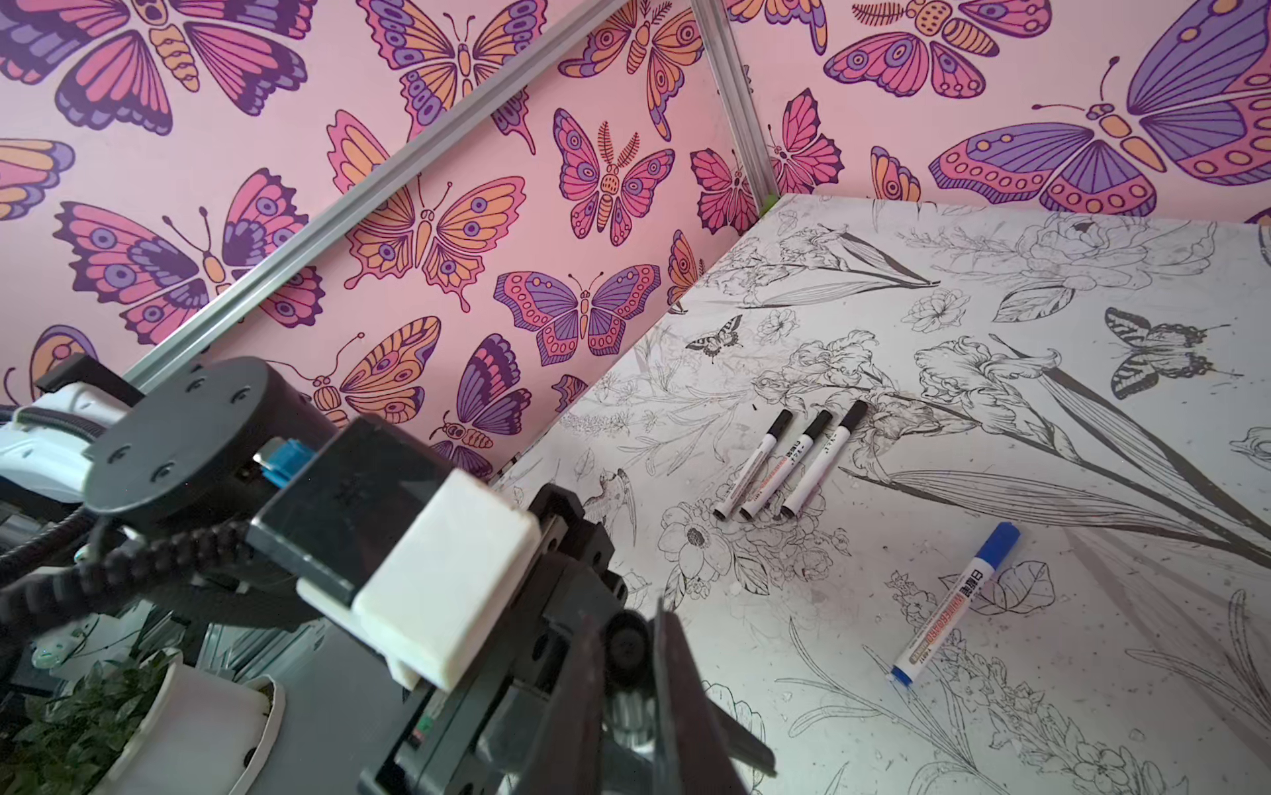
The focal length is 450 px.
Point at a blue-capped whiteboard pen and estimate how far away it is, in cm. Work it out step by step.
Pixel: (995, 550)
Endpoints: (898, 680), (1013, 525)
Span in the image = √((1013 − 898)² + (680 − 525)²) = 193 px
Actual span ≈ 13.8 cm
Depth = focal length × actual span ÷ span in the image = 450 × 13.8 ÷ 193 = 32.2 cm
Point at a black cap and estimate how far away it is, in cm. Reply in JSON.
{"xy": [858, 409], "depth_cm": 45.3}
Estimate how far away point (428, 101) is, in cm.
56.0
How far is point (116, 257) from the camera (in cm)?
47.9
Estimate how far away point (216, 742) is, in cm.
53.7
